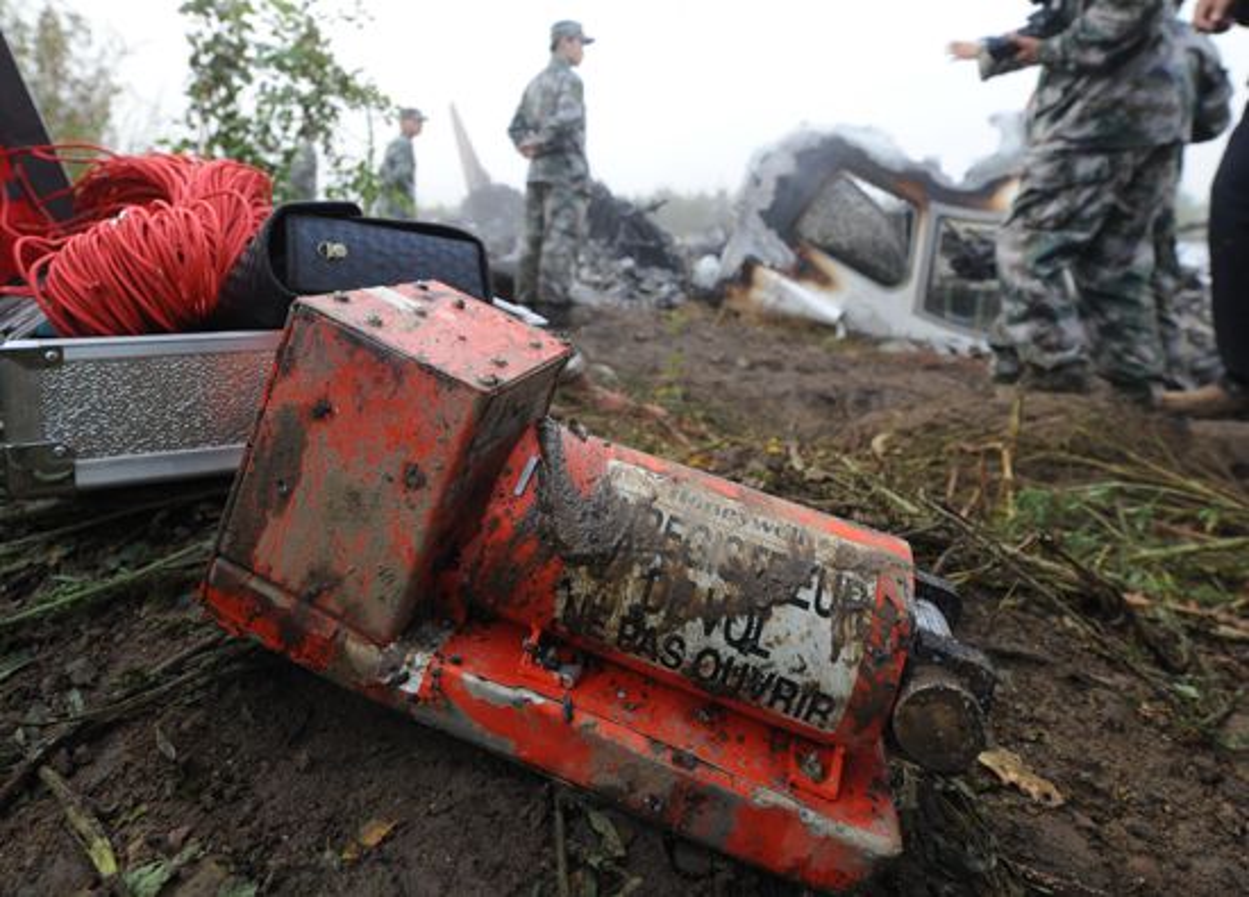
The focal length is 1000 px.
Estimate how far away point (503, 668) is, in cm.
169.8
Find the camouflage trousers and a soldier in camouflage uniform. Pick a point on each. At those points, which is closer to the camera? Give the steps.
Camouflage trousers: at (1084, 264), depth: about 361.1 cm
Soldier in camouflage uniform: at (1166, 255), depth: about 401.6 cm
Depths: 361.1 < 401.6
Closer to the camera: camouflage trousers
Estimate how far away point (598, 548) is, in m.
1.69
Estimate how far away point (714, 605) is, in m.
1.68
